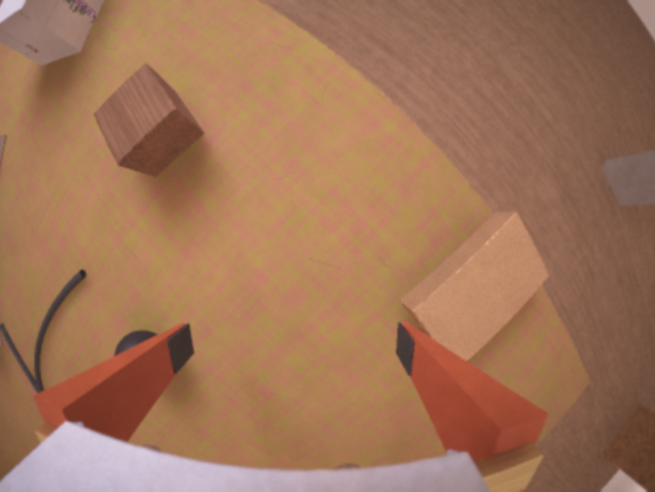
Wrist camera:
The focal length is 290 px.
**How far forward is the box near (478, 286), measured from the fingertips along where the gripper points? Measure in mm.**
19 mm

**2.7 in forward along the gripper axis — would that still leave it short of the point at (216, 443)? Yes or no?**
no

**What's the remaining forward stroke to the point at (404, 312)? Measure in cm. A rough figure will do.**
4 cm

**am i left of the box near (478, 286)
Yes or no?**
yes

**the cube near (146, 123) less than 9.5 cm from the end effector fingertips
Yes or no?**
no

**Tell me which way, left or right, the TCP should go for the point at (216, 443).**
left

